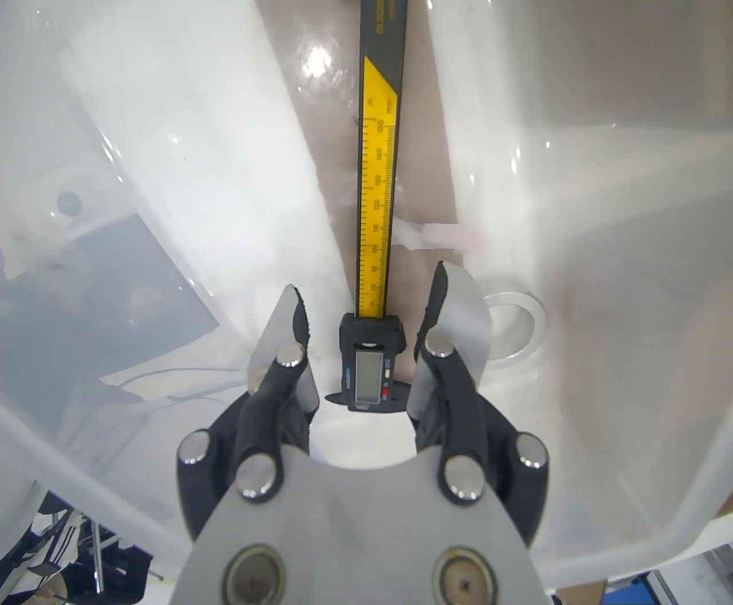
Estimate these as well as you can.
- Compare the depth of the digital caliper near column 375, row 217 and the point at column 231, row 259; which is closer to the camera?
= digital caliper near column 375, row 217
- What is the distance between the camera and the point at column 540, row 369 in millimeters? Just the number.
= 171
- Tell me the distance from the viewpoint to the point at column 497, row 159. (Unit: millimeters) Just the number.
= 114
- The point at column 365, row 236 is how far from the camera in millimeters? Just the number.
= 117
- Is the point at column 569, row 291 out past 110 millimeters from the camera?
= Yes.
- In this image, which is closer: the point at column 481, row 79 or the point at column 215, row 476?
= point at column 215, row 476
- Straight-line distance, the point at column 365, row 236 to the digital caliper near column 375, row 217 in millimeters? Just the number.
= 9
